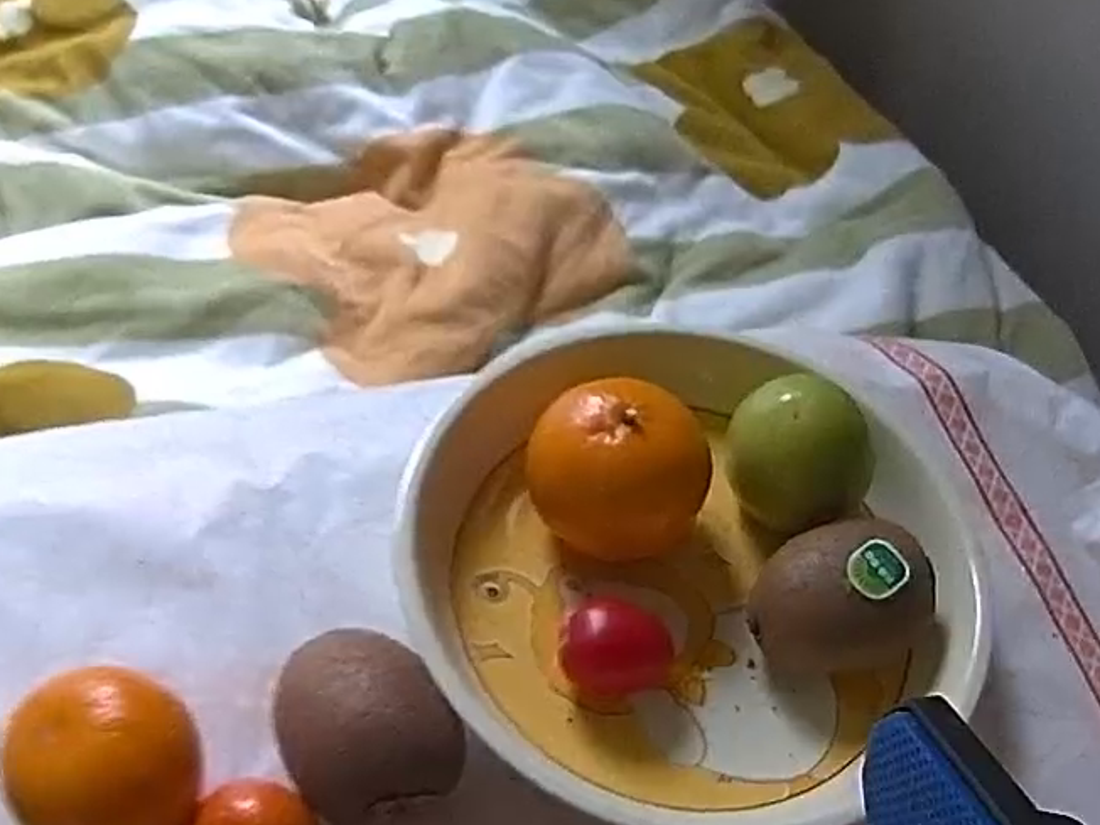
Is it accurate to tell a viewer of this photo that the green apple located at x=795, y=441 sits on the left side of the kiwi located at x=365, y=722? no
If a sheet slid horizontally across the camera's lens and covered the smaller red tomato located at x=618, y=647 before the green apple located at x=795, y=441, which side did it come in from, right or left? left
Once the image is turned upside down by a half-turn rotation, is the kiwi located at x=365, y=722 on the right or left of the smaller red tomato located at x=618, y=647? right
